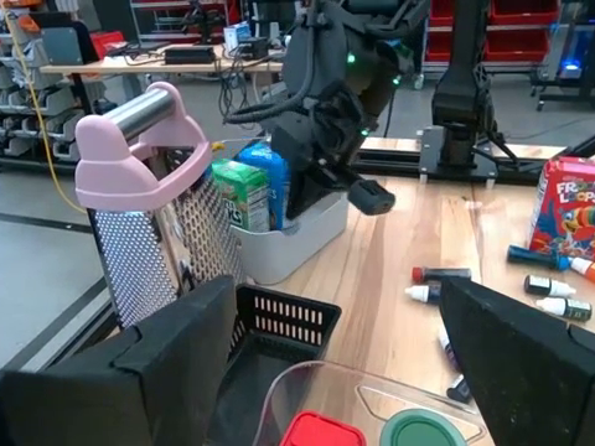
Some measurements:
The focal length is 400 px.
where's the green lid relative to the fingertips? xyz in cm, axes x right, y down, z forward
(5.3, 9.2, 11.0)
